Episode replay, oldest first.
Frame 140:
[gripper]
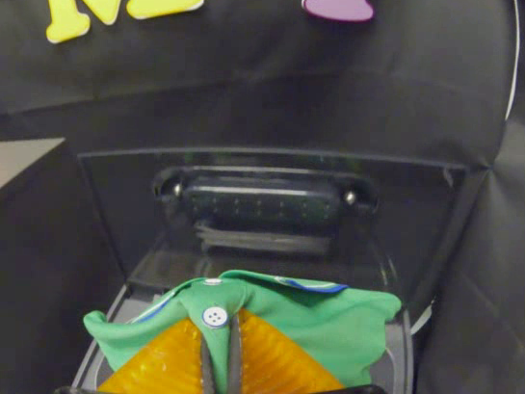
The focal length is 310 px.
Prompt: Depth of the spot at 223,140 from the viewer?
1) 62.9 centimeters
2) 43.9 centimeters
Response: 1

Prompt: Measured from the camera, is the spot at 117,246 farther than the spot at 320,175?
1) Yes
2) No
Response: 1

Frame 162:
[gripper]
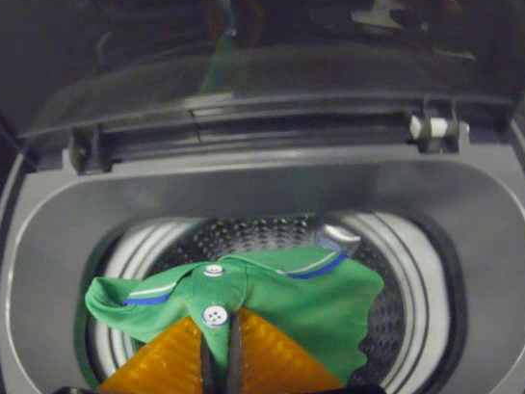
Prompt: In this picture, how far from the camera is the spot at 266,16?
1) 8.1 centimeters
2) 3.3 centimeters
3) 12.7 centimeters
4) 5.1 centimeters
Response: 3

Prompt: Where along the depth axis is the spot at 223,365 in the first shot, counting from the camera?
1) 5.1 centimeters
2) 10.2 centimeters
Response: 2

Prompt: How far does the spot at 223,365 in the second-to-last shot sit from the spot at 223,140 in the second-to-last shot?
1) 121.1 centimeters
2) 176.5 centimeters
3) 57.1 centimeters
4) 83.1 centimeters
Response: 3

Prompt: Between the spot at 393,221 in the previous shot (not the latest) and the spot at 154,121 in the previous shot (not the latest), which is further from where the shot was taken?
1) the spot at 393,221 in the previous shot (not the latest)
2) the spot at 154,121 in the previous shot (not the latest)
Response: 2

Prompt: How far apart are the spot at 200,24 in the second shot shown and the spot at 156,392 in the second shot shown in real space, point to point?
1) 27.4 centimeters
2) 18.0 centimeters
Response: 2

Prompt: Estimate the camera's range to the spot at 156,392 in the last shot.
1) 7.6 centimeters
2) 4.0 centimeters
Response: 1

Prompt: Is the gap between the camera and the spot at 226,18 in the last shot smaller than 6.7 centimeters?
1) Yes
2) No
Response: 2

